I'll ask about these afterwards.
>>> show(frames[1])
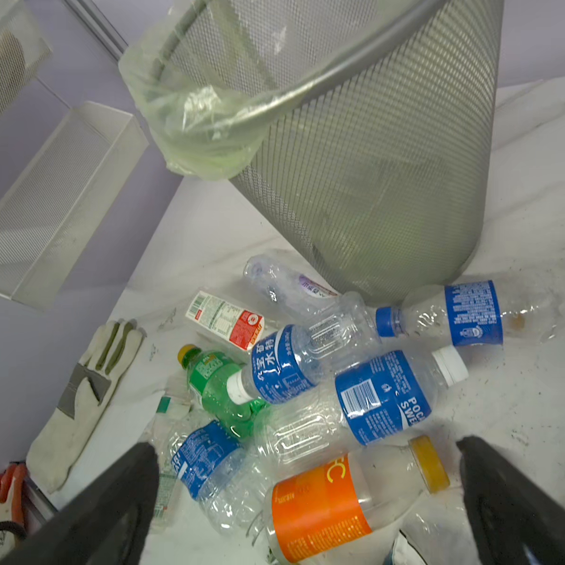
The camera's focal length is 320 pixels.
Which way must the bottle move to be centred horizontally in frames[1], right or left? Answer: left
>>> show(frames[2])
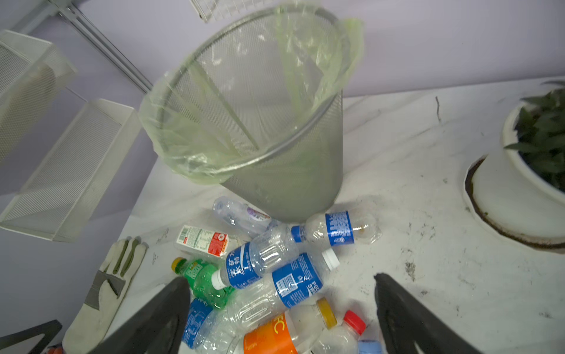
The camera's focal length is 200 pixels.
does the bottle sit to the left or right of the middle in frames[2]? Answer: left
